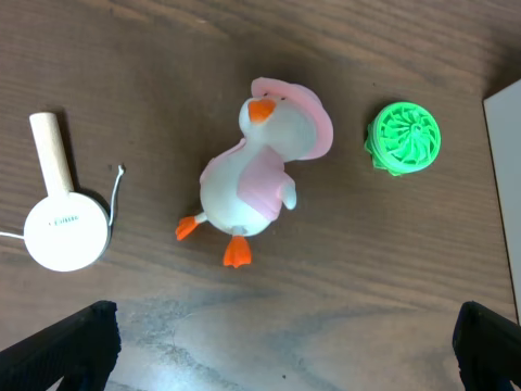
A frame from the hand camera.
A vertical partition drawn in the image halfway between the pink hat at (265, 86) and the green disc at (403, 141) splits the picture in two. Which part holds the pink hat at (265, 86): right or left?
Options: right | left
left
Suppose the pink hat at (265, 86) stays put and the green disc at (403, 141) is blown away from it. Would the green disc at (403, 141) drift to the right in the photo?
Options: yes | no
yes
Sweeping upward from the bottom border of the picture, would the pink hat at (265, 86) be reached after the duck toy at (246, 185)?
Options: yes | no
yes
